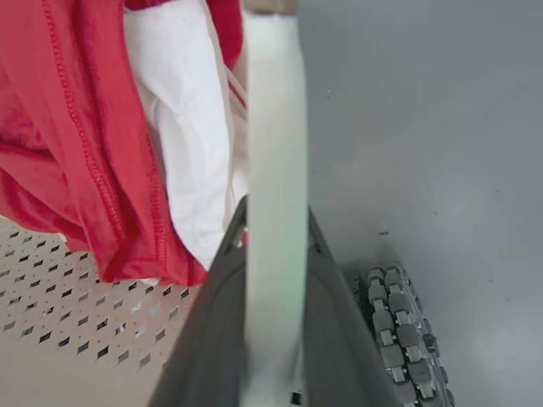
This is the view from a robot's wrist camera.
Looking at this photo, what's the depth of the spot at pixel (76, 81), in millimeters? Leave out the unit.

145

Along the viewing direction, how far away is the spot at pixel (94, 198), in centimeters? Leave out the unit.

16

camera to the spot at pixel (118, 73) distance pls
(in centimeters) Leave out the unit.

15

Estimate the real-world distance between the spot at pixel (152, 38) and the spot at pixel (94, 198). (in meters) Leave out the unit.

0.08

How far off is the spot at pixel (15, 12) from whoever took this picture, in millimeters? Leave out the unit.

138

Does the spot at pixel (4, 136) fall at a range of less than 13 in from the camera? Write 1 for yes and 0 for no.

1

